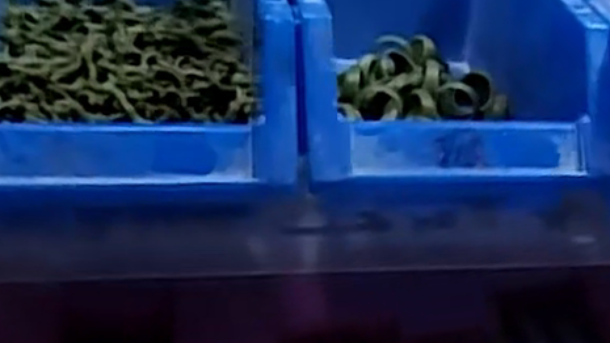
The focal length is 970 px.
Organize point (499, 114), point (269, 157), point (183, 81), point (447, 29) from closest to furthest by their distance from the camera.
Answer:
point (269, 157) < point (183, 81) < point (499, 114) < point (447, 29)

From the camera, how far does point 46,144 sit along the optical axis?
1.111ft

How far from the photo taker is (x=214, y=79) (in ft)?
1.310

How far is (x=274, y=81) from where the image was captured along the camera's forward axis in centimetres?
35.4

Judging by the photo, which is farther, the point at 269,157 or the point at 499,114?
the point at 499,114

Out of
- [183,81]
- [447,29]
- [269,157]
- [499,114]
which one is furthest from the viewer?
[447,29]

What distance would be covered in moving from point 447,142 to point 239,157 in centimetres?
7.9

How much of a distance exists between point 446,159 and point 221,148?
0.274 feet

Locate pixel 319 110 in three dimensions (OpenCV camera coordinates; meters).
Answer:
(0.005, -0.022, 0.356)

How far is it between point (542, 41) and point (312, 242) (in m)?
0.138

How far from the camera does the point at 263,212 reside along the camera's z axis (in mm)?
380

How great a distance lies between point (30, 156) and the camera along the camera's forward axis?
0.337 metres

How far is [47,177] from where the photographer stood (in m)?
0.339

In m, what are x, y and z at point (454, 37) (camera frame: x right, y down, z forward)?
(0.080, -0.072, 0.520)

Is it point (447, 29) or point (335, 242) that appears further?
point (447, 29)

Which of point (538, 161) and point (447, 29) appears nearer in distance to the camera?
point (538, 161)

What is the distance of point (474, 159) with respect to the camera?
365mm

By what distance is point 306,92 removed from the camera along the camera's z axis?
356mm

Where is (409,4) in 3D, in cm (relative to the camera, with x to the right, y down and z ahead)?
(5.4, -8.6, 50.2)

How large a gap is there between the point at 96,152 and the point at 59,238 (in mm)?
44

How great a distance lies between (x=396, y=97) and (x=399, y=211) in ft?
0.209

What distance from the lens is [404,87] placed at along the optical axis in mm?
438

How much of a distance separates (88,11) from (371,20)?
0.136 meters
